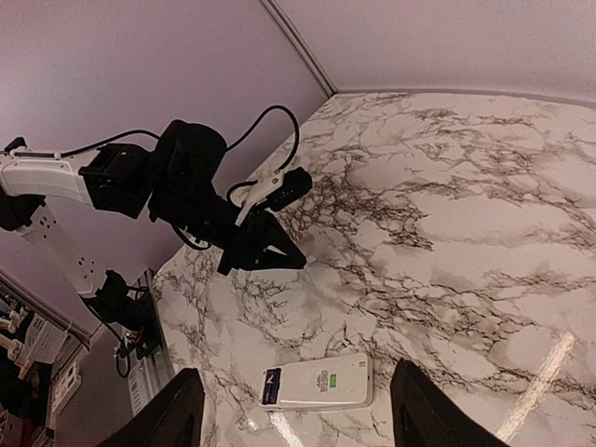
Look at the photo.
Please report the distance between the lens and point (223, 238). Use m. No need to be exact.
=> Point (223, 238) sits about 0.37 metres away.
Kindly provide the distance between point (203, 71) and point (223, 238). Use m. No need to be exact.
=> About 0.56 metres, straight-line.
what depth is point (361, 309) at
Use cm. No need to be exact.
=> 36 centimetres, roughly.
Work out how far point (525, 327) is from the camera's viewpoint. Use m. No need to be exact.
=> 0.23 metres, roughly.
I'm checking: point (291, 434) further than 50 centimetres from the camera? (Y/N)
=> N
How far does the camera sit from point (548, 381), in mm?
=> Looks like 183 millimetres.
